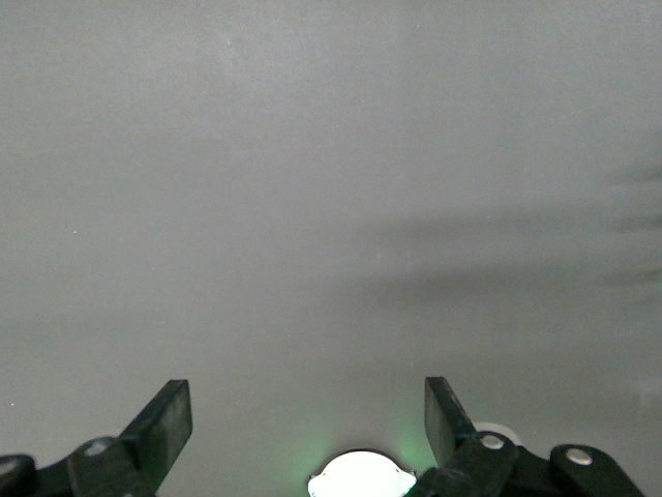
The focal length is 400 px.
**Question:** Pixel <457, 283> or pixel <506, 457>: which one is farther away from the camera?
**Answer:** Pixel <457, 283>.

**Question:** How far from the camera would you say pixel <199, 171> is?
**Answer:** 0.529 m.

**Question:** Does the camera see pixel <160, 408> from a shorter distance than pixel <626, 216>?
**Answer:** Yes.

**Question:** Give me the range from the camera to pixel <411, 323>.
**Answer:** 0.588 m.

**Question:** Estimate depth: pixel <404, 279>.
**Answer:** 0.567 m.

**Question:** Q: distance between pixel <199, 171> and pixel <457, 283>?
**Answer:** 0.386 m.

